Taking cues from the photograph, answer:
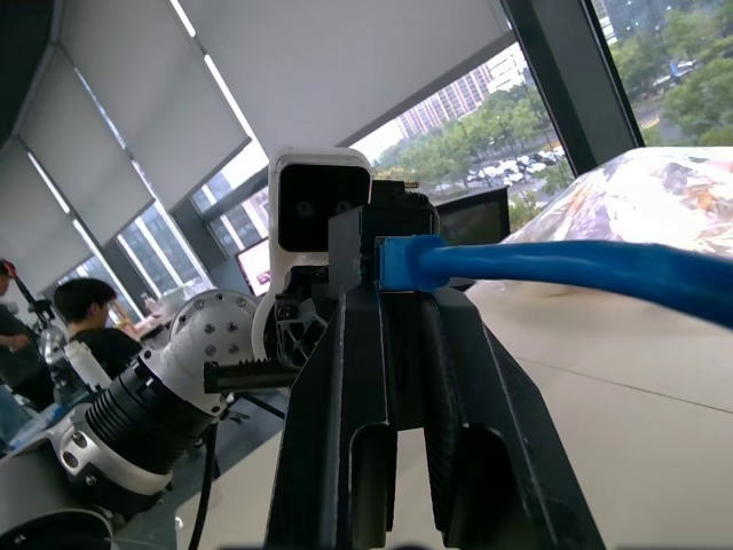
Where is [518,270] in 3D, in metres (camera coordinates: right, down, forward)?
(0.024, -0.001, 0.069)

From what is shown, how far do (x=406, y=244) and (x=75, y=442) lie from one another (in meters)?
0.22

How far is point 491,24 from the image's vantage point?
3.889 feet

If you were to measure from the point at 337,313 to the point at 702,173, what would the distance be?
19.38 inches

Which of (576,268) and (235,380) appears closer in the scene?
(576,268)

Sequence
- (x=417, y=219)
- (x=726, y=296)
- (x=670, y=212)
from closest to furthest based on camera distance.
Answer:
(x=726, y=296) < (x=417, y=219) < (x=670, y=212)

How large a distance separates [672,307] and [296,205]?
15.9 cm

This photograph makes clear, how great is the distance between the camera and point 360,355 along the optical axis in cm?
6.9

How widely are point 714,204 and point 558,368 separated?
0.21 metres

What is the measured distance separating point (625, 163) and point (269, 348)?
18.45 inches

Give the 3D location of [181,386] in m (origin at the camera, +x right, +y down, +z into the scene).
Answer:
(-0.094, 0.059, 0.236)

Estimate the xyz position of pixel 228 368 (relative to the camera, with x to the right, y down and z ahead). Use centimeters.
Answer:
(-5.5, 3.9, 18.8)

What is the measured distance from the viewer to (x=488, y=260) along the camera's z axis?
7.2cm

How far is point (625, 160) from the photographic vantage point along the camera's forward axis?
1.635 ft

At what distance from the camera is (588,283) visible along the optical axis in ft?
0.20

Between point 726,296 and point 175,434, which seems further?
point 175,434

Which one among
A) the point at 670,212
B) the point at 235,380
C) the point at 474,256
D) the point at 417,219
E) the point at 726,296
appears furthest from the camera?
the point at 670,212

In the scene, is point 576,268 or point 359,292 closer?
point 576,268

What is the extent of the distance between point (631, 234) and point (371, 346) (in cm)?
46.9

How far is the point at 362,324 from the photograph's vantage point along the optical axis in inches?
2.94

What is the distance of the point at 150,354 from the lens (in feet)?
0.82

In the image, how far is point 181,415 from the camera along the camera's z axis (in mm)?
240

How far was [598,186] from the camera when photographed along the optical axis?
514 mm
